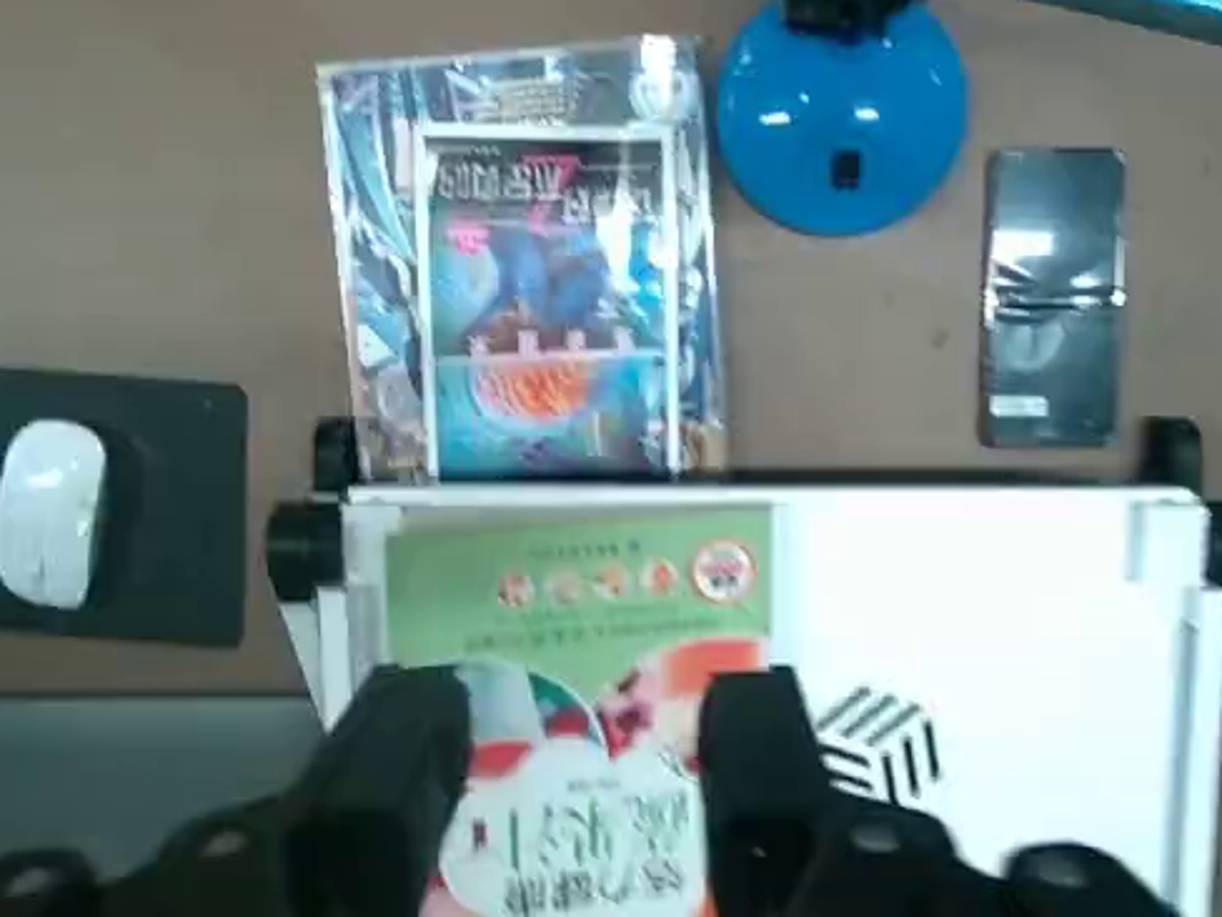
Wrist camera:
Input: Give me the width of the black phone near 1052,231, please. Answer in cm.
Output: 8.0 centimeters
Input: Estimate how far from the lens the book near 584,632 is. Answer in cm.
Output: 44.3 centimeters
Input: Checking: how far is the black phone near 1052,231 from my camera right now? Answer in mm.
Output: 539 millimeters
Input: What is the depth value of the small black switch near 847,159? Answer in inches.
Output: 20.1 inches
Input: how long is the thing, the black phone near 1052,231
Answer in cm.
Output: 16.5 centimeters
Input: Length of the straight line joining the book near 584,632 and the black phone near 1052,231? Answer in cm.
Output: 33.9 centimeters
